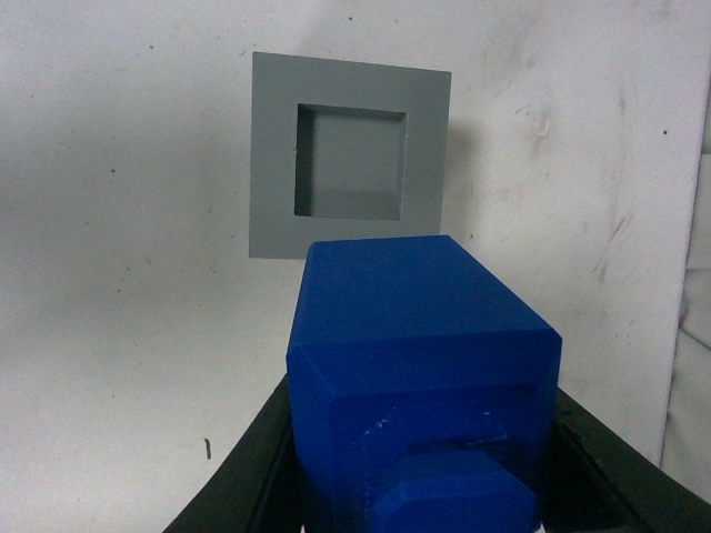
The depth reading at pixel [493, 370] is 71 millimeters.
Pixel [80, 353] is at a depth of 270 millimeters.
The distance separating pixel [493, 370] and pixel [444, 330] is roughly 10 millimeters.
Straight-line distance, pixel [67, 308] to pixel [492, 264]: 274 millimeters.
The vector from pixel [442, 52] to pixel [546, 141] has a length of 92 millimeters.
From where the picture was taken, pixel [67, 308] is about 265 millimeters away.
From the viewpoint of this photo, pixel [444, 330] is 73 millimeters away.
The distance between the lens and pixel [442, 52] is 276 millimeters.
